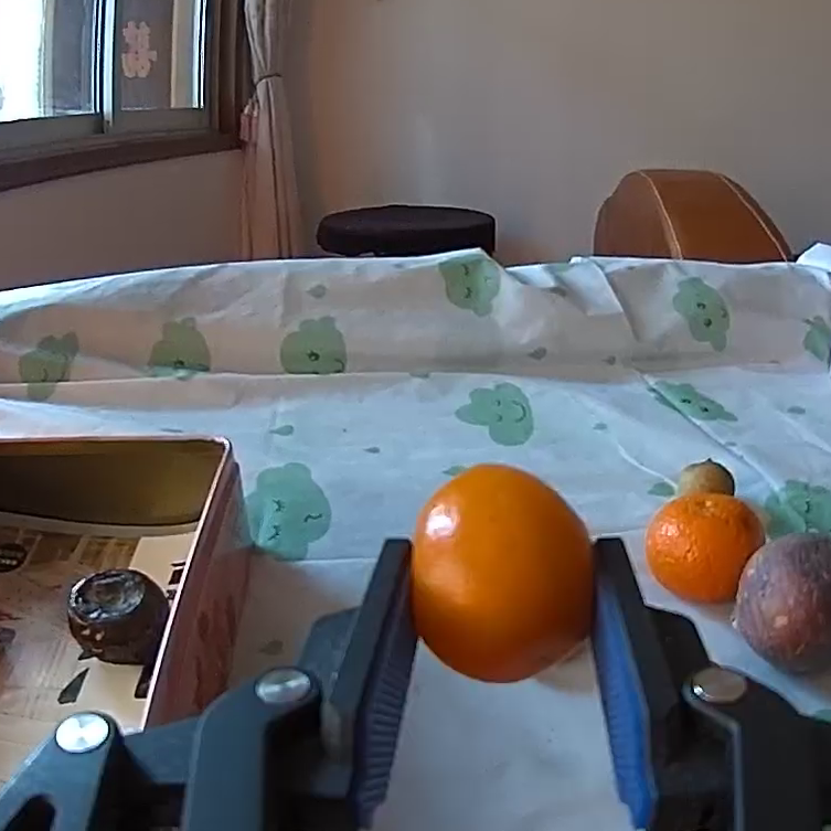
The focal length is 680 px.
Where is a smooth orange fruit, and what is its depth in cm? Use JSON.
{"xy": [500, 551], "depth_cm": 10.4}
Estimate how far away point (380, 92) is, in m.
2.408
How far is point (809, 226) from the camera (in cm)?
246.7
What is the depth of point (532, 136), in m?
2.446
